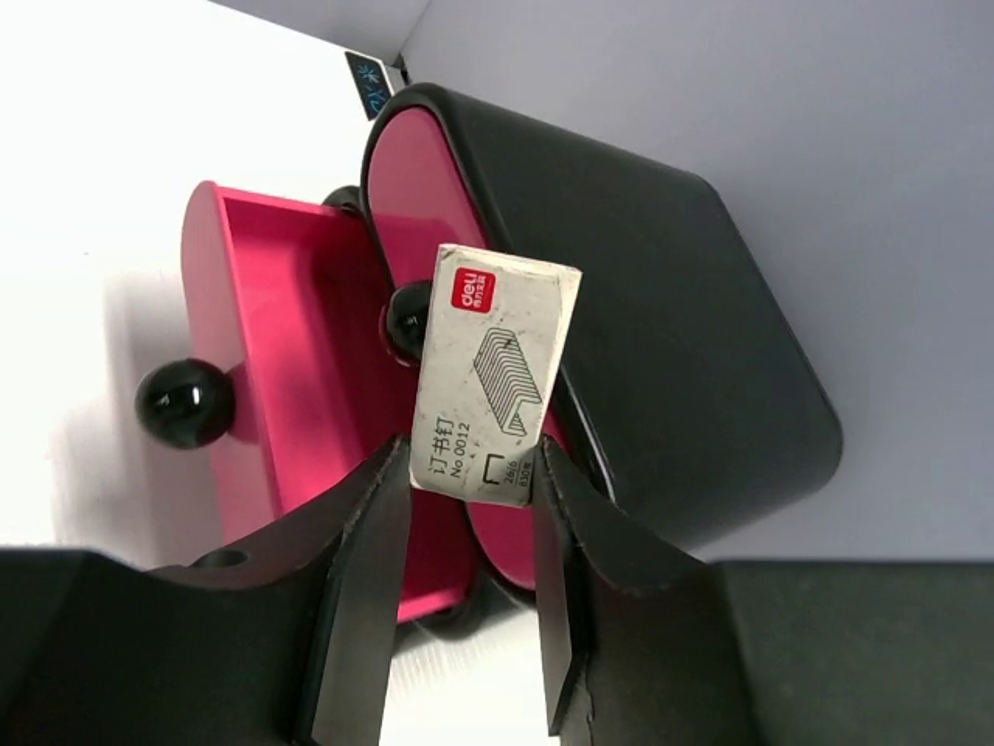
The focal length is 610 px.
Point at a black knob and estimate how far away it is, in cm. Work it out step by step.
Pixel: (185, 403)
Edges: (175, 361), (197, 448)
Size in pixels = sqrt((197 - 175)^2 + (448 - 361)^2) = 90 px
True size: about 2.9 cm
Depth = focal length * true size / size in pixels = 610 * 2.9 / 90 = 19.7 cm
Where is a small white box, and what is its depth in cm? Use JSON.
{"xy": [494, 373], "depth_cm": 12.9}
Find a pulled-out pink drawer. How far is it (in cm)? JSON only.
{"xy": [264, 311], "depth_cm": 25.4}
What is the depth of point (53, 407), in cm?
25.8
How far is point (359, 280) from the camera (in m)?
0.282
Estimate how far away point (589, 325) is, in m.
0.199
